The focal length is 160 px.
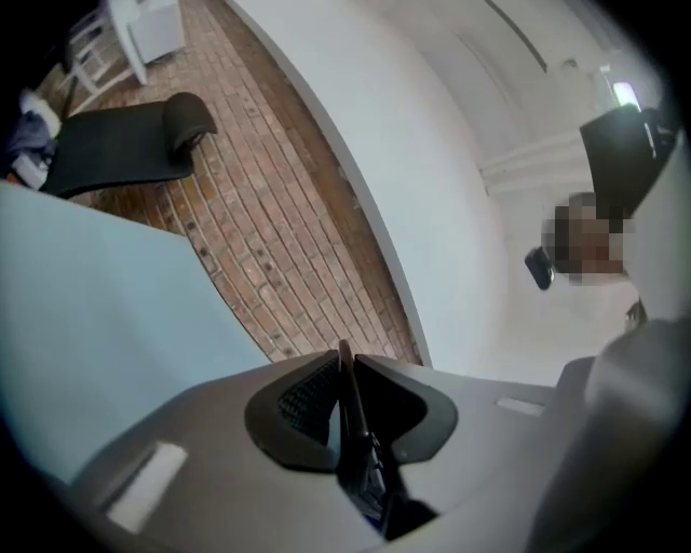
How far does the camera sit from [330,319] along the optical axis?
717 millimetres

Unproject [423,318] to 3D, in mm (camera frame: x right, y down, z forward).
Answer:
(405, 225, 779)

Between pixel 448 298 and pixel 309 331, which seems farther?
pixel 448 298

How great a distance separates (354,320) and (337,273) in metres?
0.246

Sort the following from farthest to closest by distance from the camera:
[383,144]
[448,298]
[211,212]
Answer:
1. [448,298]
2. [383,144]
3. [211,212]

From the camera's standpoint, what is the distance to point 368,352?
32.59 inches

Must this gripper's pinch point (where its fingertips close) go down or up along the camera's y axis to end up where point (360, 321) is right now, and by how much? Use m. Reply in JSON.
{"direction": "down", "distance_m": 0.179}

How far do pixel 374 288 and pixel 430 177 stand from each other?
26.64 inches

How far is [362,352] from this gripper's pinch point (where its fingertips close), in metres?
0.790

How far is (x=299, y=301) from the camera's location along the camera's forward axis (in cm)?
64.9

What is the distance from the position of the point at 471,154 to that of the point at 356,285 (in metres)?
1.538

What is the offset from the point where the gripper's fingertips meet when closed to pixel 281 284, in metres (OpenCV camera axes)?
(-0.257, -0.014, 0.503)

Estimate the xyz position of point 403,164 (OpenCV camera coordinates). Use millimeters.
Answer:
(274, -517, 661)

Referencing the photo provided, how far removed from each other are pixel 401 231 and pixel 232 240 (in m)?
0.671

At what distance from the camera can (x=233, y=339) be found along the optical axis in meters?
0.498

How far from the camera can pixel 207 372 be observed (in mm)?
392

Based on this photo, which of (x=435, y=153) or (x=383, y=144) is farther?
(x=435, y=153)

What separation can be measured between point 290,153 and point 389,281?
2.509ft

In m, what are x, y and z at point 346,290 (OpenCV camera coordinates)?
(0.004, 0.071, 0.741)

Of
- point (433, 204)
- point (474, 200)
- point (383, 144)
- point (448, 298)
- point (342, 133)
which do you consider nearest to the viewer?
point (342, 133)

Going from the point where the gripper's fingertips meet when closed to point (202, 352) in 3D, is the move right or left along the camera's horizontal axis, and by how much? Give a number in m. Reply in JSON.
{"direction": "left", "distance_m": 0.447}

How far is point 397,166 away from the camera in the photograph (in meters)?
0.648

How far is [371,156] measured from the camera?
0.588 m

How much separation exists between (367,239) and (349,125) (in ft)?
1.674

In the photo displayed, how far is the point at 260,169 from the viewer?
53.9cm

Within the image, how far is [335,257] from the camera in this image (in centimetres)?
70.6

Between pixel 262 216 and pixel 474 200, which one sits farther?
pixel 474 200
